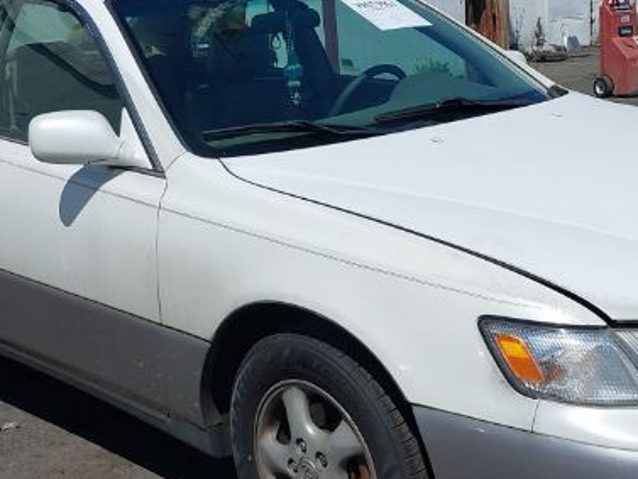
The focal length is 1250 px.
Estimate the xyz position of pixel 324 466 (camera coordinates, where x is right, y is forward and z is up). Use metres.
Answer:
(0.01, 3.16, -0.58)

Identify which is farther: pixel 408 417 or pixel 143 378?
pixel 143 378

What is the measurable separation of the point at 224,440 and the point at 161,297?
448 mm

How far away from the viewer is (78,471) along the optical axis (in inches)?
164

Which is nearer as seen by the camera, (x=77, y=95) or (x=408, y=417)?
(x=408, y=417)

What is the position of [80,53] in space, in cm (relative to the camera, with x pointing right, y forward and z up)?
(-76, 400, 59)

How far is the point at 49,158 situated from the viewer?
355cm

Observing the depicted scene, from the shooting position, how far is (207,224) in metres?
3.34

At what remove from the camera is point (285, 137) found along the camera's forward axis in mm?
3635

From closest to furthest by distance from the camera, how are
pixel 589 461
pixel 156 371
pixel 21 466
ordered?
pixel 589 461 < pixel 156 371 < pixel 21 466

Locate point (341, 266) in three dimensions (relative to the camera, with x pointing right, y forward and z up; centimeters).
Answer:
(5, 300, -7)

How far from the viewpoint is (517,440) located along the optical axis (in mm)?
2667

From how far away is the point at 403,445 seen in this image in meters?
2.89

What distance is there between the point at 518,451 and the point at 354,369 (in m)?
0.48

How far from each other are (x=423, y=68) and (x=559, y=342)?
176cm

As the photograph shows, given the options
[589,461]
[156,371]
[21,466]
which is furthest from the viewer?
[21,466]

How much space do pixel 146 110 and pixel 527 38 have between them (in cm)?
1591

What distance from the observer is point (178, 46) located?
12.7 feet

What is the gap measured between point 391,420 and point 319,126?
113 cm

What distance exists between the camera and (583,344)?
2.67 meters

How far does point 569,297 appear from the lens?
8.90 feet

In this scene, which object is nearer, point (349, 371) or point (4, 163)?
point (349, 371)

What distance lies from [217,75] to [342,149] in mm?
518
